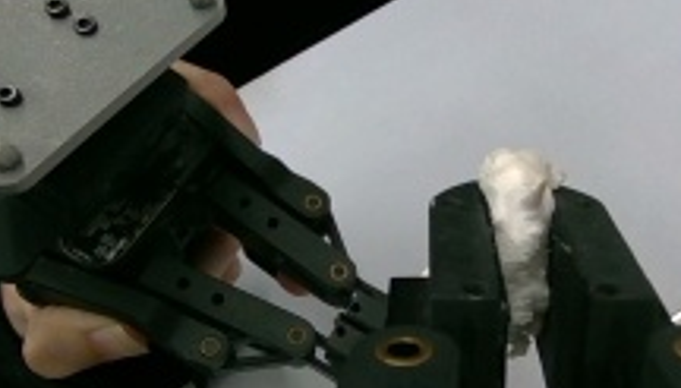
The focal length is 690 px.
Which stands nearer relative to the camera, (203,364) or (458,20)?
(203,364)

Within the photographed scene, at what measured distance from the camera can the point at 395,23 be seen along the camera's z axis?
44.5 cm

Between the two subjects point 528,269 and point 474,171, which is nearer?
point 528,269

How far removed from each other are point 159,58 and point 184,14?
0.012 metres

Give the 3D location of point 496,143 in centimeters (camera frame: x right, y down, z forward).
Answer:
(7.2, -2.3, 30.8)

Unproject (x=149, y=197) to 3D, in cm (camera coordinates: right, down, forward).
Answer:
(-5.0, 0.1, 19.3)

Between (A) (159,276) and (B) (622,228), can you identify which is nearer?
(A) (159,276)

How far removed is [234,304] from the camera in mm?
188

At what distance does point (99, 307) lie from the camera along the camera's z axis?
0.185 metres

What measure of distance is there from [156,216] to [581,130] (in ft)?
0.589

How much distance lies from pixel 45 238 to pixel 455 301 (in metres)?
0.140

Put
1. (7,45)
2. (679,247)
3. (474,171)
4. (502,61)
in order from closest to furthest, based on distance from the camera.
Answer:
1. (7,45)
2. (679,247)
3. (474,171)
4. (502,61)

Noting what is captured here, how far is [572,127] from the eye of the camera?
28.8 cm

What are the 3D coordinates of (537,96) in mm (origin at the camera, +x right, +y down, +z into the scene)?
(94, -47, 316)

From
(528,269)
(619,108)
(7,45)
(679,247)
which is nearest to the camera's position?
(528,269)

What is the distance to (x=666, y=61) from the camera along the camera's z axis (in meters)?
0.283

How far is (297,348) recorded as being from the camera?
7.27 inches

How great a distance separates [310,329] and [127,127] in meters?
0.068

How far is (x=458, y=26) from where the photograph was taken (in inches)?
15.80

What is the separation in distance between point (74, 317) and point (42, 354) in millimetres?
13

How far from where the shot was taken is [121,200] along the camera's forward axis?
190 millimetres

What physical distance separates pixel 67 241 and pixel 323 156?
0.673 feet

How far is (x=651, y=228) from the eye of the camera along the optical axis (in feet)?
0.753
